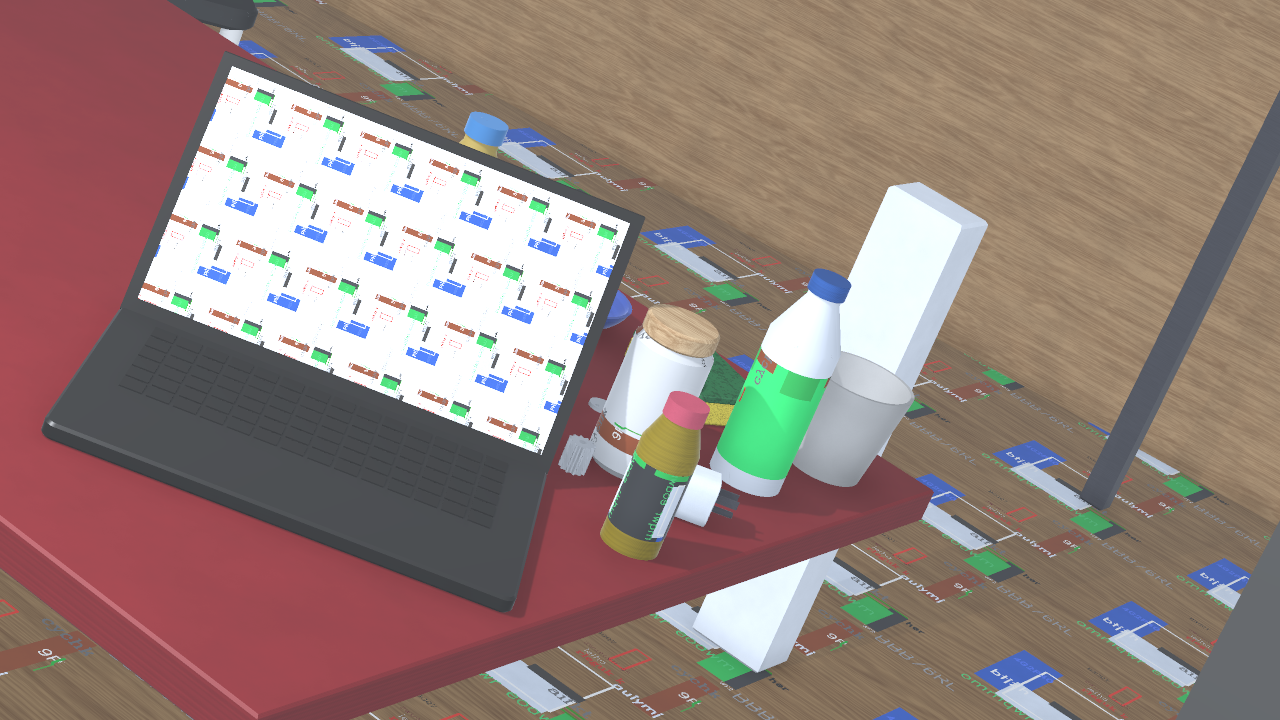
The cup @ (852, 421) is how far from the camera?
2.28 metres.
Range to the gear @ (577, 455)?
2.14 metres.
Does the laptop @ (354, 333) lie farther from the camera than the spot at (529, 667)?
No.
Which object, the bottle @ (783, 389) or the spot at (653, 8), has more distance to the camera?
The spot at (653, 8).
How much distance lies between the gear @ (577, 455) and the cup @ (852, 421), point to point?
0.25 metres.
